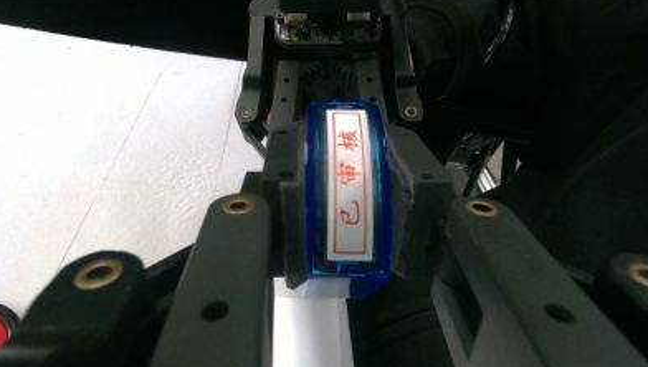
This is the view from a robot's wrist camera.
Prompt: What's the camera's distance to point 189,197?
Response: 30.3 cm

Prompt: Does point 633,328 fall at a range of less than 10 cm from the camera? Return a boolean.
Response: true

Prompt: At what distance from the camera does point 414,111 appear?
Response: 15.7 cm

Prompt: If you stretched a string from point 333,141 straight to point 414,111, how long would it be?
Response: 6.8 cm

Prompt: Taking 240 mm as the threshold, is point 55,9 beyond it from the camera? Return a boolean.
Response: true

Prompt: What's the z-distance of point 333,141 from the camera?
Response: 10.3 cm

